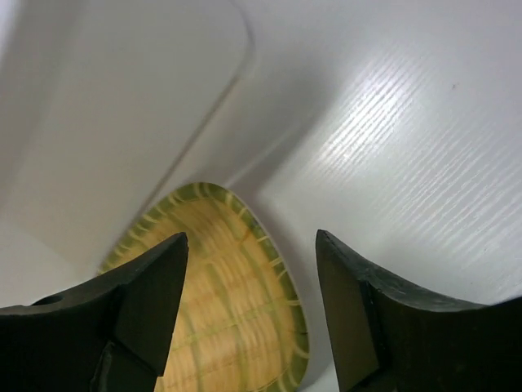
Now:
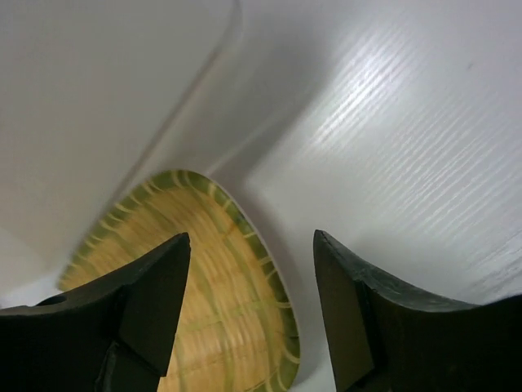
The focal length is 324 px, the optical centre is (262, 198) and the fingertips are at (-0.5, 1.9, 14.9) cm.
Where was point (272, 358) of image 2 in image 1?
[284, 357]
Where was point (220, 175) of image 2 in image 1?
[237, 186]
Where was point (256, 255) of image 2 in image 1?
[268, 258]
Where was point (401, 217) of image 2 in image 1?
[400, 222]
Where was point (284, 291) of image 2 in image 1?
[293, 290]
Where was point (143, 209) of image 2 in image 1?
[167, 219]
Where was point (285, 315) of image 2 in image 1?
[295, 312]
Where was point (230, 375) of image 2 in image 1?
[244, 375]
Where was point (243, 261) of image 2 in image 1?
[256, 265]
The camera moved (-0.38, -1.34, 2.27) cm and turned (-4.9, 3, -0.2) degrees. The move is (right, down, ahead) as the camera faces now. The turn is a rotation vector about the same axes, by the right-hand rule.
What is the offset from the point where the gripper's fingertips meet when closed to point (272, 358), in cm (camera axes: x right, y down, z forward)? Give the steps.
Same point in image 1: (284, 357)
Lens distortion: small
Corrected for the turn = (284, 357) rotated by (4.9, -3, 0.2) degrees = (266, 324)
Parallax in y = 324 - 358 = -34 px
Pixels from centre = 324 - 198 = 126 px
Depth = (focal length · move down - pixels from centre · move ahead) / parallax = (324 · (-1.34) - 126 · 2.27) / (-34) = (-434.16 - 286.02) / (-34) = -720.18 / (-34) = 21.2 cm
Right of the camera = (x - centre x) · depth / focal length = (272 - 262) · 21.2 / 324 = 0.7 cm
Down from the camera = (y - centre y) · depth / focal length = (358 - 198) · 21.2 / 324 = 10.5 cm
Offset = (right, down, depth) - fingertips = (0.7, 10.5, 21.2) - (-0.5, 1.9, 14.9) = (1.2, 8.6, 6.3) cm
Between the fingers? no
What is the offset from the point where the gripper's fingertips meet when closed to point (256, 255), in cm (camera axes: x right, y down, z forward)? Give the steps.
Same point in image 1: (268, 258)
Lens distortion: small
Corrected for the turn = (268, 258) rotated by (4.9, -3, 0.2) degrees = (251, 230)
Parallax in y = 230 - 255 = -25 px
Pixels from centre = 230 - 198 = 32 px
Depth = (focal length · move down - pixels from centre · move ahead) / parallax = (324 · (-1.34) - 32 · 2.27) / (-25) = (-434.16 - 72.64) / (-25) = -506.8 / (-25) = 20.3 cm
Right of the camera = (x - centre x) · depth / focal length = (256 - 262) · 20.3 / 324 = -0.4 cm
Down from the camera = (y - centre y) · depth / focal length = (255 - 198) · 20.3 / 324 = 3.6 cm
Offset = (right, down, depth) - fingertips = (-0.4, 3.6, 20.3) - (-0.5, 1.9, 14.9) = (0.1, 1.7, 5.4) cm
Between the fingers? no
